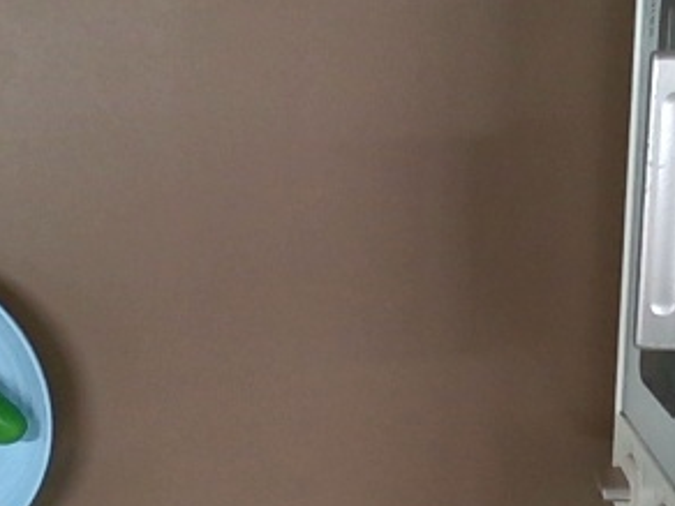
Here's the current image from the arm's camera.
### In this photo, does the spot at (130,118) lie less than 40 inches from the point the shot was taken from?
Yes

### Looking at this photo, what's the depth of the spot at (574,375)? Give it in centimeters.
59.8 centimeters.

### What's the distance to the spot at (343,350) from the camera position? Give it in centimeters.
It's 60.6 centimeters away.

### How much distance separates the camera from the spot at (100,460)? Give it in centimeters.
I'd estimate 62.9 centimeters.

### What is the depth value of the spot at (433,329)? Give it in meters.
0.601 meters or so.

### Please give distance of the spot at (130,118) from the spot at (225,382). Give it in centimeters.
Looks like 18.7 centimeters.

